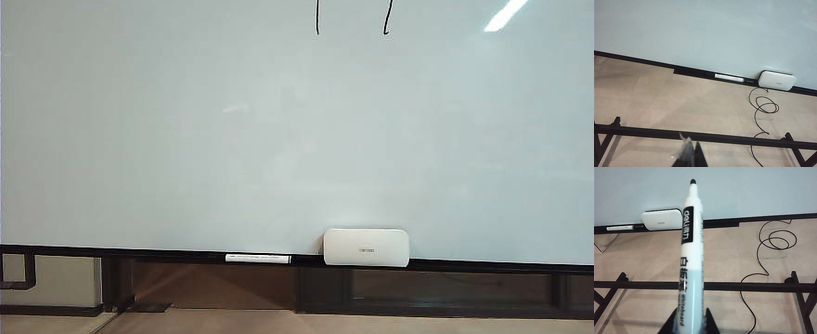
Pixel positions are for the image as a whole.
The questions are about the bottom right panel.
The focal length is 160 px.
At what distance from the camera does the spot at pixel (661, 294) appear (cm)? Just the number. 114.5
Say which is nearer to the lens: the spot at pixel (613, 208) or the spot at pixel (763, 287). spot at pixel (613, 208)
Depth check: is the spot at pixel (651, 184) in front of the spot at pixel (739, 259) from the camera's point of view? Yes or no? Yes
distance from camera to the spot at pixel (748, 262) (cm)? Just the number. 121.8
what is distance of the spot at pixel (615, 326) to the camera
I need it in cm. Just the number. 103.0
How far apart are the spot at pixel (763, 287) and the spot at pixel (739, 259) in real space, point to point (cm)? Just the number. 59.2
